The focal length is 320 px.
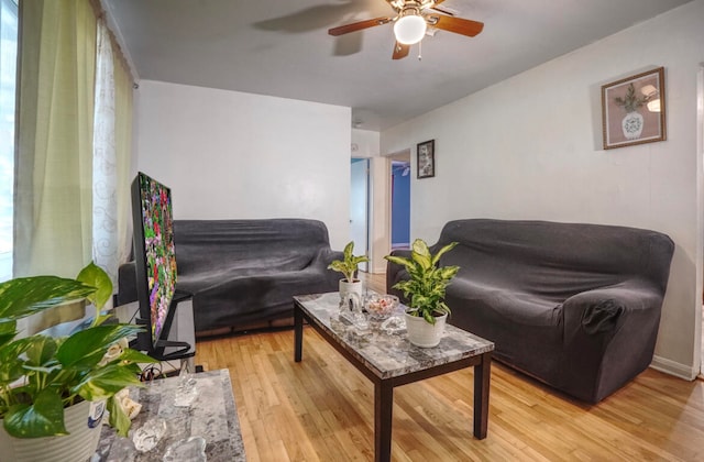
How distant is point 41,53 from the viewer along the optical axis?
1.26m

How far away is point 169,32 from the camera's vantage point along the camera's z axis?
2438 mm

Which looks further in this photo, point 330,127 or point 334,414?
point 330,127

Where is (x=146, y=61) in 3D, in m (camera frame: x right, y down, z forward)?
(-1.85, -1.54, 2.92)

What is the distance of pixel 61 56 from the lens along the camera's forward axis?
1389mm

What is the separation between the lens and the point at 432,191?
4.27 meters

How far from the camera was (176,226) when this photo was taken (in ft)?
10.8

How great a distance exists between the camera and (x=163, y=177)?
347cm

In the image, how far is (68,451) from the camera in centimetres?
53

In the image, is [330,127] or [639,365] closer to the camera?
[639,365]

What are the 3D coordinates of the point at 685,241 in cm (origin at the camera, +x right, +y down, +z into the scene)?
(214, 7, 207)

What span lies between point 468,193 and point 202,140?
3.07 meters

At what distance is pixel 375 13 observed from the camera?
218 cm

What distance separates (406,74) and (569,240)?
2.07 m

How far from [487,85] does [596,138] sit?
1.28m

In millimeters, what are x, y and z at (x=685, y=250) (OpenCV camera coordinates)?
(2144, 124, 2072)

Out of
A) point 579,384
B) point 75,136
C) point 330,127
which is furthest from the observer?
point 330,127

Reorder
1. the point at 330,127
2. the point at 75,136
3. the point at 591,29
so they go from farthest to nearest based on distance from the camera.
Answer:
the point at 330,127 → the point at 591,29 → the point at 75,136

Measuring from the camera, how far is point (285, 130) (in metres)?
3.99

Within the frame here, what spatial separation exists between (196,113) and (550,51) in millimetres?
3482

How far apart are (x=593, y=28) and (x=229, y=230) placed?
358 cm

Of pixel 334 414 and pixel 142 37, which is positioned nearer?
pixel 334 414

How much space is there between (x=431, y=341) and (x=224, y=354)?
1.66 metres
